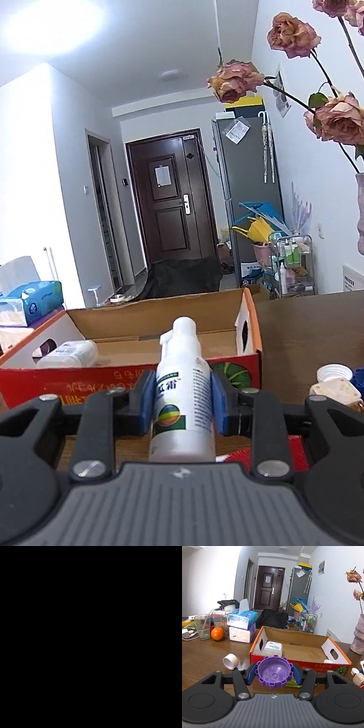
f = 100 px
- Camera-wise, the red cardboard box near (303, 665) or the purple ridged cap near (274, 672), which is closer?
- The purple ridged cap.
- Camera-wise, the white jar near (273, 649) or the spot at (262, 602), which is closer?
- The white jar near (273, 649).
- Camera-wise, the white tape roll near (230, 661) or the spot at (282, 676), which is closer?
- The spot at (282, 676).
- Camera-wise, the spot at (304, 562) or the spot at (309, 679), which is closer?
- The spot at (309, 679).
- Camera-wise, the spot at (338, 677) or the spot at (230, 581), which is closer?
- The spot at (338, 677).
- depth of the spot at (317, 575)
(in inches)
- 80.5 inches.
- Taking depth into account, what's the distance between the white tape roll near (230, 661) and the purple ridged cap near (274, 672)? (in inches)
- 7.0 inches.
